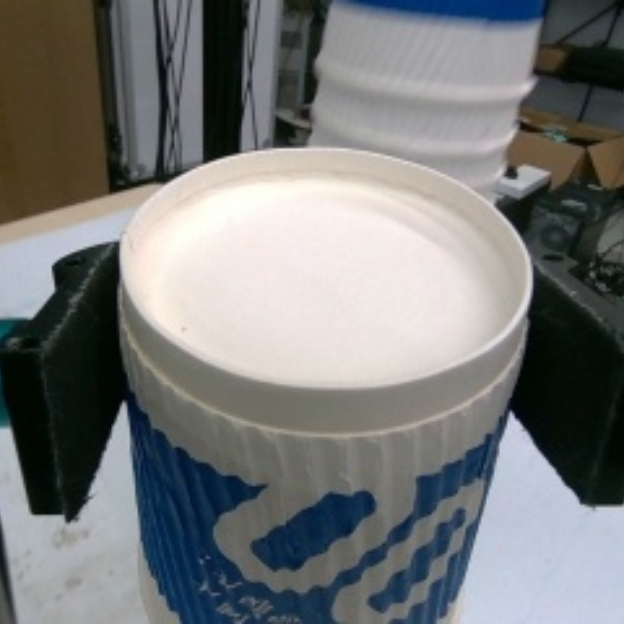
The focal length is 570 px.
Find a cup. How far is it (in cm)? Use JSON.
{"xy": [326, 269], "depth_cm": 8.4}
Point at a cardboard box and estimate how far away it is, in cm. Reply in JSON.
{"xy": [586, 152], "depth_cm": 221.4}
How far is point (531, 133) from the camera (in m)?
2.36
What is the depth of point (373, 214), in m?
0.10
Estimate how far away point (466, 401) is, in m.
0.07
